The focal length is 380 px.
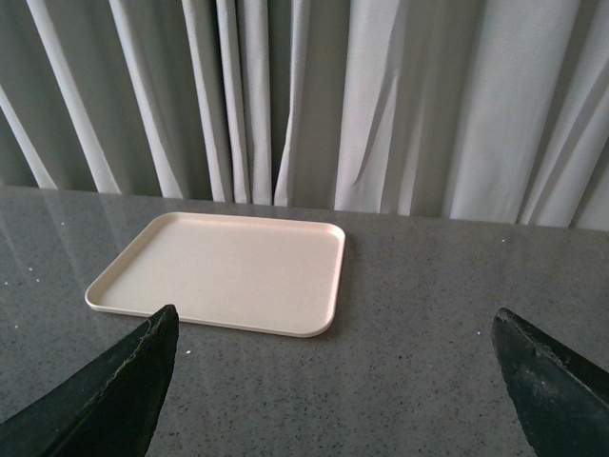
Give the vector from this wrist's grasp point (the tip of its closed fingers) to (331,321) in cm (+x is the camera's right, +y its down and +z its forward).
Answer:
(2.2, 7.7, 32.7)

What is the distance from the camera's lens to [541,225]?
59.2 centimetres

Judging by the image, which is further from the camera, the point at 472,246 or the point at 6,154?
the point at 6,154

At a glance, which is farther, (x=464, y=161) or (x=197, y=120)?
(x=197, y=120)

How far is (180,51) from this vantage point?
57.2cm

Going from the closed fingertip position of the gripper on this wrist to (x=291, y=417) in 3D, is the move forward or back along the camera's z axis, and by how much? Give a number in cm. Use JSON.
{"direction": "forward", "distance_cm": 23.3}

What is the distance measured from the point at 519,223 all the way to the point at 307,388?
0.45m

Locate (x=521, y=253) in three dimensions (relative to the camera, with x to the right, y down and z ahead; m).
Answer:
(0.308, 0.030, 0.534)

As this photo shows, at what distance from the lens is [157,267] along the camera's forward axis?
1.705ft

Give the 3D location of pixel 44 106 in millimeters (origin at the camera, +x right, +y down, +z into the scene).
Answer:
(-465, -226, 669)

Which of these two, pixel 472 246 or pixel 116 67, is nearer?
pixel 472 246

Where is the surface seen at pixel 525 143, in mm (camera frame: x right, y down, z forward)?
(297, -121, 506)

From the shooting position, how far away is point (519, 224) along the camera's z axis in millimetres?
599

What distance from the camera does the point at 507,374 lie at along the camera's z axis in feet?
0.30

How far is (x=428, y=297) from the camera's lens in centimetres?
46.1

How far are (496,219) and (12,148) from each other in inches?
34.79

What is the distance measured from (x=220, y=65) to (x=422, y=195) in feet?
1.22

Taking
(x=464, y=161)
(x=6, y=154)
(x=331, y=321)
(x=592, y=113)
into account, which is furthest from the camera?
(x=6, y=154)

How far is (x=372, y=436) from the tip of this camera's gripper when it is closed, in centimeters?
27.0

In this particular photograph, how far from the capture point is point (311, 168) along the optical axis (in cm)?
63.4

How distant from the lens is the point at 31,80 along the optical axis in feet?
2.10

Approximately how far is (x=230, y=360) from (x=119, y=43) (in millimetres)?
510

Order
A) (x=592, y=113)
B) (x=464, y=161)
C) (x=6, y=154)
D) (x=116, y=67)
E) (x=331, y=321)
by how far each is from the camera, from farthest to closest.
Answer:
(x=6, y=154) → (x=116, y=67) → (x=464, y=161) → (x=592, y=113) → (x=331, y=321)

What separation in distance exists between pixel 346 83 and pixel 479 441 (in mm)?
438

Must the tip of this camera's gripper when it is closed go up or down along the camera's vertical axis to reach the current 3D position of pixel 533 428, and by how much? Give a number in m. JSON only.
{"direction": "down", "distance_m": 0.021}

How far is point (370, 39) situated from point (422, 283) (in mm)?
311

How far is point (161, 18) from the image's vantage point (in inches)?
21.50
